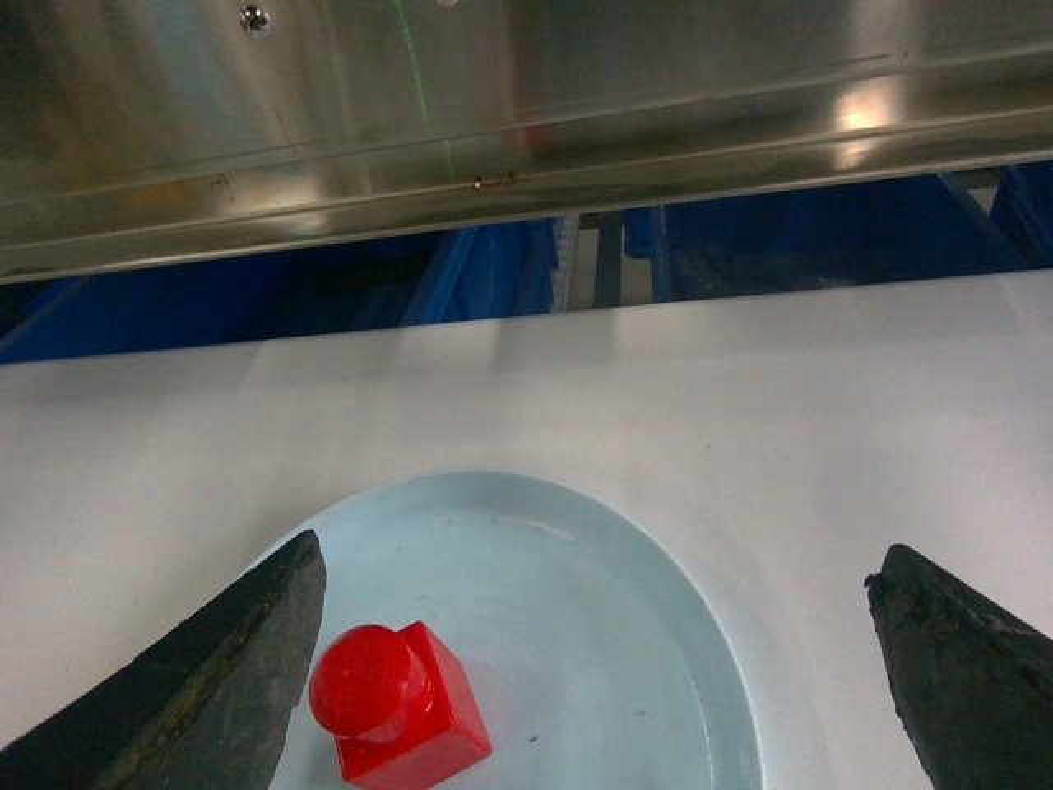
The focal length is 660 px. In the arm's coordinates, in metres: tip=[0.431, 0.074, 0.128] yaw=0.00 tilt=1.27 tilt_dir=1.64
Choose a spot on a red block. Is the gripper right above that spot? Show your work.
Red block: at (392, 698)
Going straight down, the gripper lands at: (653, 759)
Gap right in the picture ≈ -0.056 m
Gap up in the picture ≈ 0.001 m
Picture right, in the arm's axes = (cos(yaw), sin(yaw)) = (cos(0.00), sin(0.00)) = (1.000, 0.000)
Picture up, in the arm's axes = (-sin(yaw), cos(yaw)) = (0.000, 1.000)
Move = gap right * picture right + gap up * picture up = -0.056 * (1.000, 0.000) + 0.001 * (0.000, 1.000) = (-0.056, 0.001) m
Goal = tip + move = (0.431, 0.074) + (-0.056, 0.001) = (0.375, 0.075) m
Length of the move = sqrt((-0.056)^2 + 0.001^2) = 0.056 m
Lined up (within 0.02 m)? 0.056 >= 0.02, so no
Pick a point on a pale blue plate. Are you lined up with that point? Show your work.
Pale blue plate: at (598, 659)
Going straight down, the gripper lands at: (653, 759)
Gap right in the picture ≈ -0.014 m
Gap up in the picture ≈ 0.029 m
Picture right, in the arm's axes = (cos(yaw), sin(yaw)) = (cos(0.00), sin(0.00)) = (1.000, 0.000)
Picture up, in the arm's axes = (-sin(yaw), cos(yaw)) = (0.000, 1.000)
Move = gap right * picture right + gap up * picture up = -0.014 * (1.000, 0.000) + 0.029 * (0.000, 1.000) = (-0.014, 0.029) m
Goal = tip + move = (0.431, 0.074) + (-0.014, 0.029) = (0.417, 0.103) m
Length of the move = sqrt((-0.014)^2 + 0.029^2) = 0.032 m
Lined up (within 0.02 m)? 0.032 >= 0.02, so no
